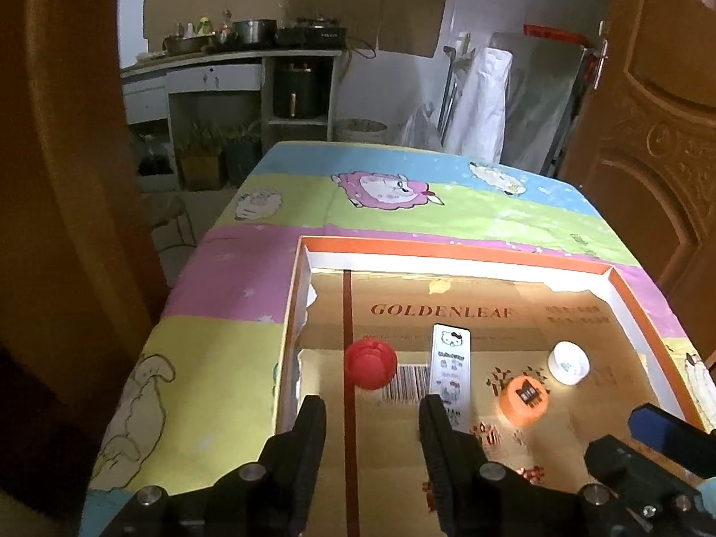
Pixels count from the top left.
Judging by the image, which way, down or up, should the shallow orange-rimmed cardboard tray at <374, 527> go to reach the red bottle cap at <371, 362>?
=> Up.
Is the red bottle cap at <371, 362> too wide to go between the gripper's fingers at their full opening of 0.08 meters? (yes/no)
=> No.
